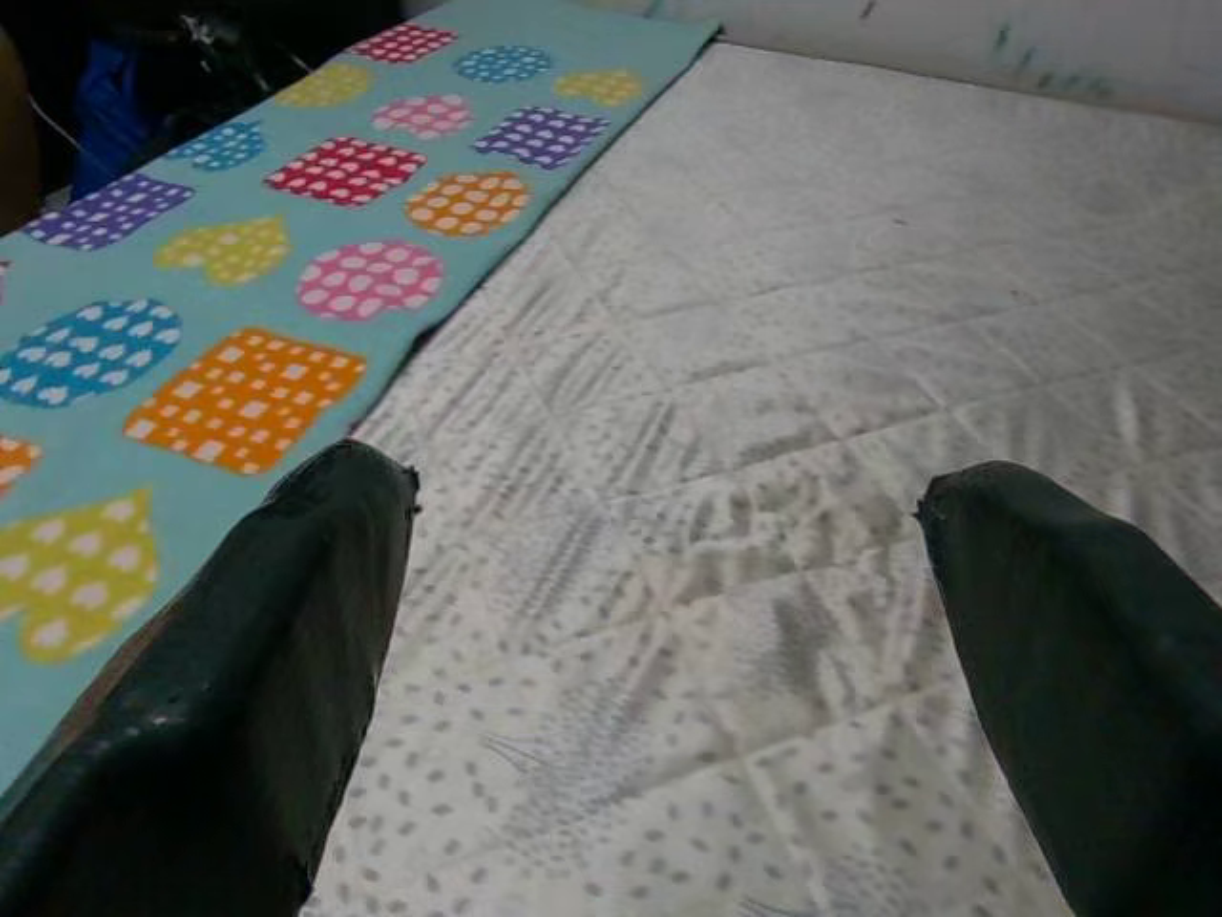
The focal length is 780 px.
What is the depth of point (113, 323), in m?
0.653
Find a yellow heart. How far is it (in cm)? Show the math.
Location: (235, 253)
Endpoints: (158, 264), (288, 245)
Size in the image = √((288 − 158)² + (264 − 245)²) = 131 px
True size ≈ 11.6 cm
Distance from the camera = focal length × true size / size in the image = 780 × 11.6 / 131 = 69.1 cm
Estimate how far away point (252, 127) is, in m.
0.911
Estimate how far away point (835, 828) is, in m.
0.382
